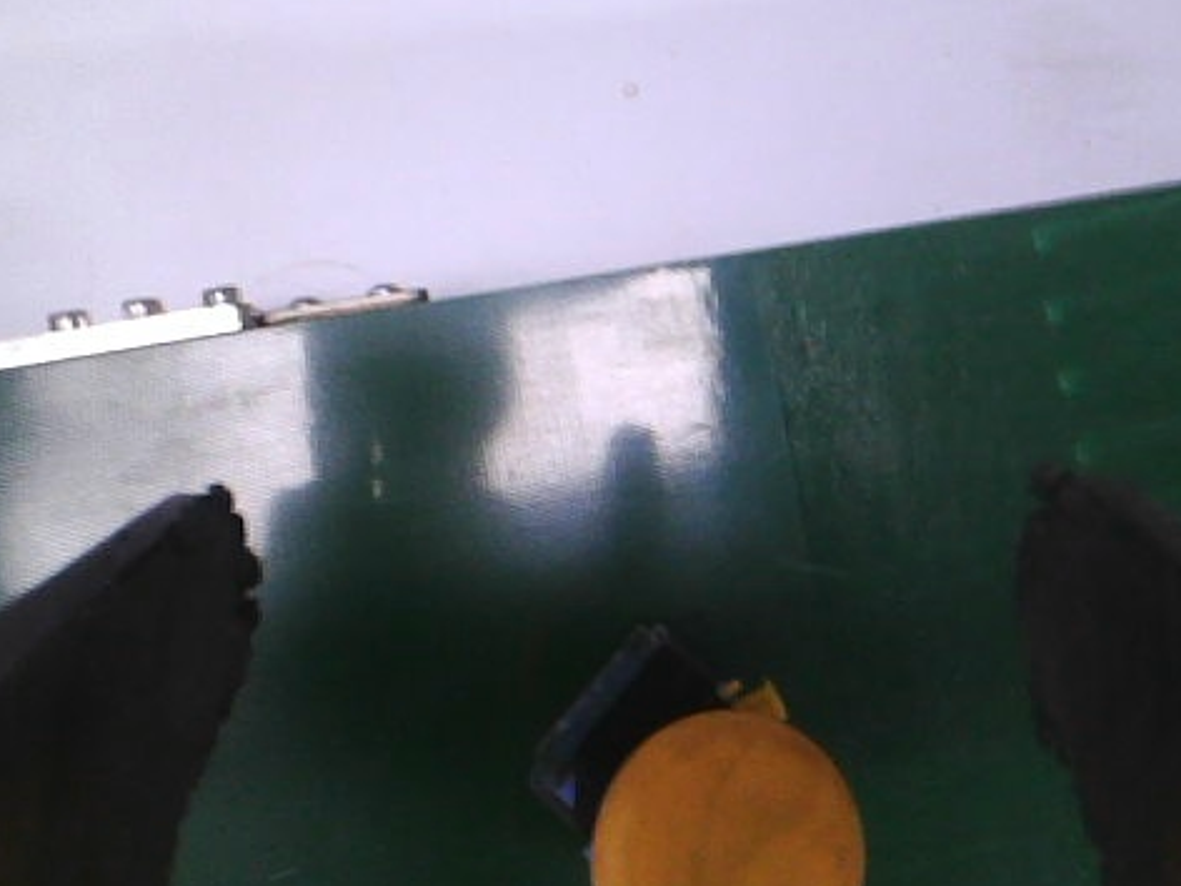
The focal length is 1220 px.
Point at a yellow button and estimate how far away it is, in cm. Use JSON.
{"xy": [726, 834], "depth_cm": 16.3}
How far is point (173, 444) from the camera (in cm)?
23.2
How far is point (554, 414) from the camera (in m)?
0.24
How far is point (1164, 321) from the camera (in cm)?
26.5
